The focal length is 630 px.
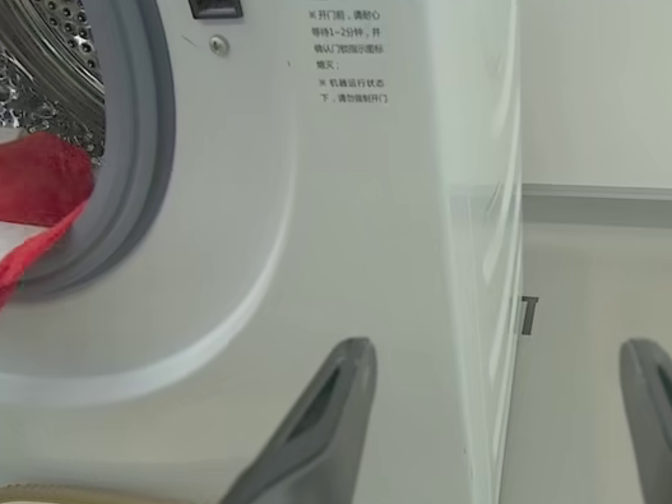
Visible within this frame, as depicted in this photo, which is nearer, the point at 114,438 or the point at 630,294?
the point at 114,438

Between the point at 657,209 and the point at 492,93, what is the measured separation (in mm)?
737

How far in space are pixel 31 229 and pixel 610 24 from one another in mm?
693

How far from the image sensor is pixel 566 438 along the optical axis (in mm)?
606

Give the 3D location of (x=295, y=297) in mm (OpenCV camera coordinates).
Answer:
(-21, 25, 343)

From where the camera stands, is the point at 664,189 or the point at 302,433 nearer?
the point at 302,433

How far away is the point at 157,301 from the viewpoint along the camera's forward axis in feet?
1.294

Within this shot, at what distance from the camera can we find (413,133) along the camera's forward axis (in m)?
0.279

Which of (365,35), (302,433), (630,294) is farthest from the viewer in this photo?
(630,294)

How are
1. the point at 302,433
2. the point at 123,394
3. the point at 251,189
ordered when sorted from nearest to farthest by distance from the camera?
the point at 302,433 → the point at 251,189 → the point at 123,394

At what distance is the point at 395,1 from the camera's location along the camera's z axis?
25.7cm

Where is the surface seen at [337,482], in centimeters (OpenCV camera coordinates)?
(0.0, 3.3, 8.9)

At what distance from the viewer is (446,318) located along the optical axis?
322 mm

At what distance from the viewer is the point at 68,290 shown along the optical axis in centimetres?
41.3

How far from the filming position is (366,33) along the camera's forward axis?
265 millimetres

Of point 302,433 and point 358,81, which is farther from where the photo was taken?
point 358,81

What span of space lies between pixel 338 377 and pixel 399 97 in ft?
0.635

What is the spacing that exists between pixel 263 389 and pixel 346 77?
19.5cm

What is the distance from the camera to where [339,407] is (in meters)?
0.094

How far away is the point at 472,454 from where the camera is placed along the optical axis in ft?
1.249

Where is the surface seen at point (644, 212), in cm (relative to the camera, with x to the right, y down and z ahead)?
(51.4, -7.5, 99.6)

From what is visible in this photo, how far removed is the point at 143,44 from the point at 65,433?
0.278 meters

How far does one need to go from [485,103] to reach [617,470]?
39.3 cm
